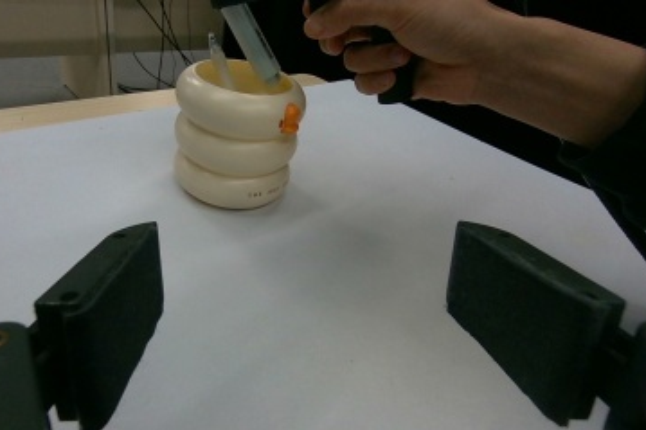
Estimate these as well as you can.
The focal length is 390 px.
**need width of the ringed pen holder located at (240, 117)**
About 3.7in

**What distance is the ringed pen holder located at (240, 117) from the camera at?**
About 10.8in

